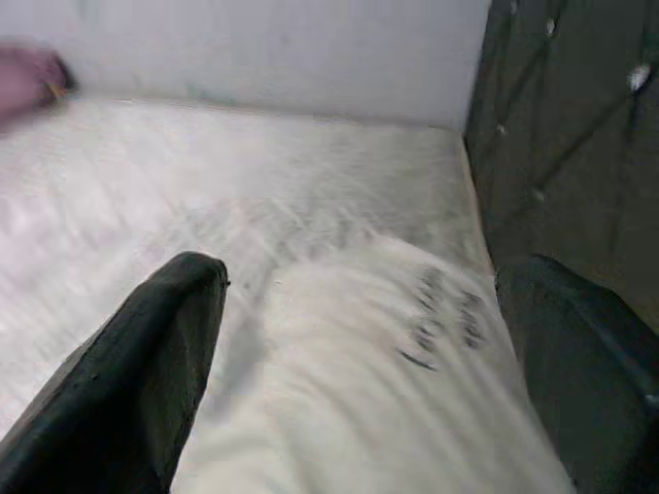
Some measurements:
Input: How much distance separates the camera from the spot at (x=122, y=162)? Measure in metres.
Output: 0.960
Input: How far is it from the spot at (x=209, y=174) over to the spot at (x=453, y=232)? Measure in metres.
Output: 0.532
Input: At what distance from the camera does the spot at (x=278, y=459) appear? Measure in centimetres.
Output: 28.2
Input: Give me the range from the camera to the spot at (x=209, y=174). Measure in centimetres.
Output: 92.4
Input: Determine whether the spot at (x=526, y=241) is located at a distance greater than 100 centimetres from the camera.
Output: No
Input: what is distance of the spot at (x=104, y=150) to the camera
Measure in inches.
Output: 39.7
